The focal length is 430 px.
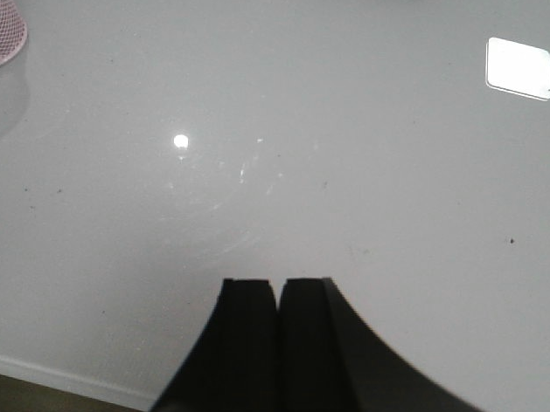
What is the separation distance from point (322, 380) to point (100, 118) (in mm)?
326

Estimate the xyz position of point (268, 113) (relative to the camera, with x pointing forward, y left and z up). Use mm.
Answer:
(369, 5, 79)

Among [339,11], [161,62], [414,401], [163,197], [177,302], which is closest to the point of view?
[414,401]

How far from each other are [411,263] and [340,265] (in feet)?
0.176

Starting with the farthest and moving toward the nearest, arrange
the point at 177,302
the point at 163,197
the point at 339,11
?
the point at 339,11
the point at 163,197
the point at 177,302

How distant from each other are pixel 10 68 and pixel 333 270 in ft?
1.037

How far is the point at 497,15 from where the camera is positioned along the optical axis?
451 mm

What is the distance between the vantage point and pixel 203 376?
0.078 metres

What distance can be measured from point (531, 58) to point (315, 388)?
0.463 meters

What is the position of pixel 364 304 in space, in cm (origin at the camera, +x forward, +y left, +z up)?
(30.7, -6.3, -6.9)

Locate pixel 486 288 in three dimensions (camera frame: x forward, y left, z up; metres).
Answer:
(0.321, -0.155, -0.060)

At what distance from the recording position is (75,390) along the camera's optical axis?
26.7cm

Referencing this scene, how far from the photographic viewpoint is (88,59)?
0.374 metres

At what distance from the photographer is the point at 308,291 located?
109mm

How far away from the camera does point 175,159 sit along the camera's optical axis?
13.41 inches

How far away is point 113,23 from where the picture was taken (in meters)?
0.395

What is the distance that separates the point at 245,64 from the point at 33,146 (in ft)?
0.618

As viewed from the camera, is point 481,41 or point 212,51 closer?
point 212,51

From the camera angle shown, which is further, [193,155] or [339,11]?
[339,11]

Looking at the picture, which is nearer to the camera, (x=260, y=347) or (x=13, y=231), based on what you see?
(x=260, y=347)

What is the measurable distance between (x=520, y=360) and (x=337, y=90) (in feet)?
0.831

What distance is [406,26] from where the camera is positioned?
43.0 cm

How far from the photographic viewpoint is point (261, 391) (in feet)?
0.246
